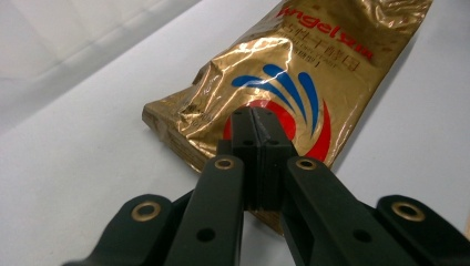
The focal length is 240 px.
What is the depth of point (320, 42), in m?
0.130
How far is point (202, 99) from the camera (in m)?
0.116
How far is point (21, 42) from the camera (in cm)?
13.2
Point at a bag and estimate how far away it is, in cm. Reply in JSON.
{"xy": [310, 61], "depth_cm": 12.3}
